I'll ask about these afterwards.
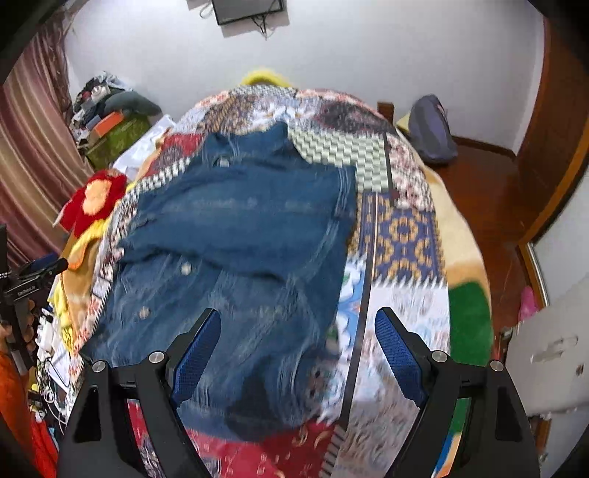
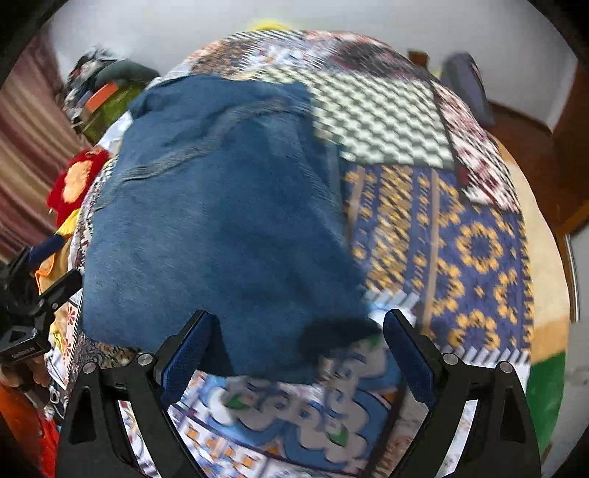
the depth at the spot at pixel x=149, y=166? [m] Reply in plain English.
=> Approximately 0.137 m.
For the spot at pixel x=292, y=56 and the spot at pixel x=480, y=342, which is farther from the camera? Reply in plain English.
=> The spot at pixel x=292, y=56 is farther.
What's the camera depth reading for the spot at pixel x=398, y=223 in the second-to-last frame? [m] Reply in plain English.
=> 0.308 m.
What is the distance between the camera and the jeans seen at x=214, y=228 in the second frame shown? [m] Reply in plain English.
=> 0.115 m from the camera.
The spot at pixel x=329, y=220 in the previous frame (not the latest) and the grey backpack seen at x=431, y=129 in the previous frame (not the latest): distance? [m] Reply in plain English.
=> ~1.325 m
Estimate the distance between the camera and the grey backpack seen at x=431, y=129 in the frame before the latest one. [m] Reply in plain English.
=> The camera is 1.093 m from the grey backpack seen at x=431, y=129 in the frame before the latest one.
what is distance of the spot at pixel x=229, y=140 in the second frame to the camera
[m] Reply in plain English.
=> The spot at pixel x=229, y=140 in the second frame sits about 0.122 m away.
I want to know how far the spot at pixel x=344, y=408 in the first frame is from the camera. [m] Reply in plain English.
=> The spot at pixel x=344, y=408 in the first frame sits about 0.174 m away.
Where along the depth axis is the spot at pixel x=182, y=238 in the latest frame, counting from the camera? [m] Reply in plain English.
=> Its depth is about 0.116 m.
